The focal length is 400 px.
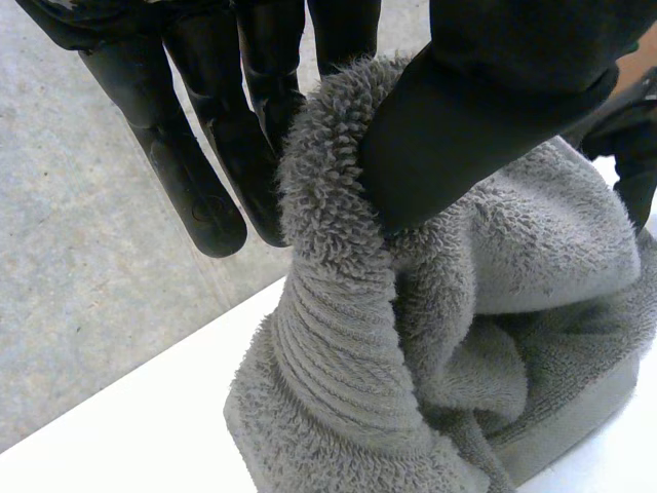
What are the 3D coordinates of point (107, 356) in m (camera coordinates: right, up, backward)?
(-0.343, -0.165, -0.618)

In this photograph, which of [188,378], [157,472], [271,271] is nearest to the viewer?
[157,472]

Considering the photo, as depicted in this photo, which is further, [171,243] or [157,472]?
[171,243]

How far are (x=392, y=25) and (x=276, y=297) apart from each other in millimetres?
633

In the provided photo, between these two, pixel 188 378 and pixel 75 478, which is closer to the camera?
pixel 75 478

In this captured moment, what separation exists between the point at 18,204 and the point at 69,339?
203 mm

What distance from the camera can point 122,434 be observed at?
46.7 cm

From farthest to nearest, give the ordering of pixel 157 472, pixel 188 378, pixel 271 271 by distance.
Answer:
pixel 271 271 → pixel 188 378 → pixel 157 472

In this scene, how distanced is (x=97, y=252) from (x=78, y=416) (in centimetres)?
23.5

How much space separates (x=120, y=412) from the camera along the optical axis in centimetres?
52.2

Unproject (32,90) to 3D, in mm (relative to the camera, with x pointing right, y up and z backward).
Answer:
(-409, 219, -549)

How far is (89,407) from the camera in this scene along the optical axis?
577 mm

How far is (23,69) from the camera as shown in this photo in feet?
1.780

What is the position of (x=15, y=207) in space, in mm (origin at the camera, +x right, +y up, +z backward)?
(-430, 58, -547)

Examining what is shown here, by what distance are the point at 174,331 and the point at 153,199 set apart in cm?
21.8

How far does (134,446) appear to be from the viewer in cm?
43.5

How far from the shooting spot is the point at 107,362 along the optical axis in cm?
61.8

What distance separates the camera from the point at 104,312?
0.612 meters

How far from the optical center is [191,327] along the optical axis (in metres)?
0.683

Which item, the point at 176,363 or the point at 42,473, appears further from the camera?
the point at 176,363

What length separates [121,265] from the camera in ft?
2.037

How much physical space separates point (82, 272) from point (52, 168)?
0.503 feet

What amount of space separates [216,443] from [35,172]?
45.4 cm
